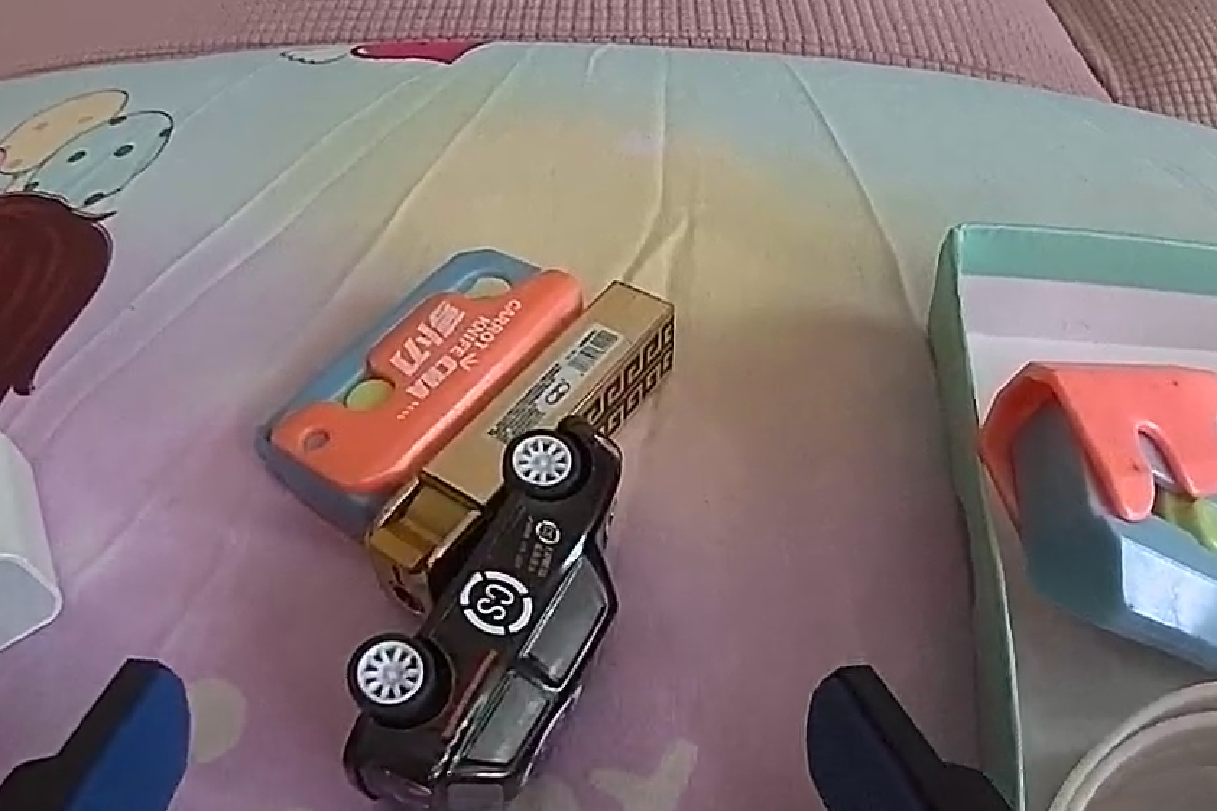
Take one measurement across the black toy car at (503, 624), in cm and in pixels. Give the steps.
True span ≈ 2.6 cm
Edge pixels: (436, 585), (583, 672)
Apparent span = √((583 − 436)² + (672 − 585)²) = 171 px
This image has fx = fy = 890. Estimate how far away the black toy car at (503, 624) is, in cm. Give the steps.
Distance = focal length × true span ÷ apparent span = 890 × 2.6 ÷ 171 = 13.5 cm
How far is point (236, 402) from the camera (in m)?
0.205
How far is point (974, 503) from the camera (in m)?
0.136
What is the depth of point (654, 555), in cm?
16.6
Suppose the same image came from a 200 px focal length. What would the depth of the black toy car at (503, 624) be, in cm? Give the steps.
Distance = focal length × true span ÷ apparent span = 200 × 2.6 ÷ 171 = 3.0 cm
